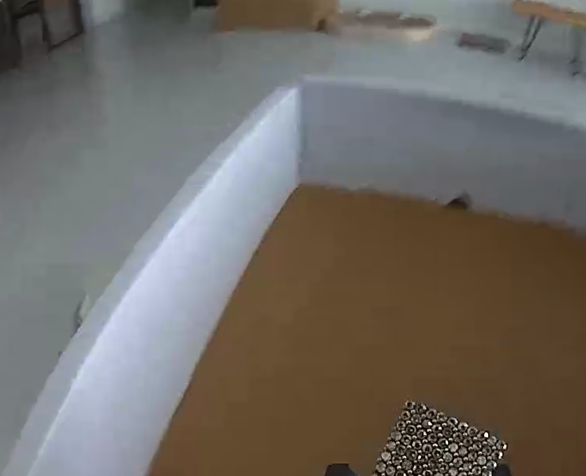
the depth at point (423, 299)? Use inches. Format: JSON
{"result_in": 12.5}
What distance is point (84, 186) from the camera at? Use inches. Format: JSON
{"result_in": 68.5}
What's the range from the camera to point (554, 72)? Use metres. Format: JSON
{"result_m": 2.153}
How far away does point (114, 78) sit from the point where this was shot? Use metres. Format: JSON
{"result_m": 2.567}
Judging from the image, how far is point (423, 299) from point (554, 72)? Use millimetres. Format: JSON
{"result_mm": 2383}
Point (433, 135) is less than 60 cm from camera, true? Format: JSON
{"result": true}
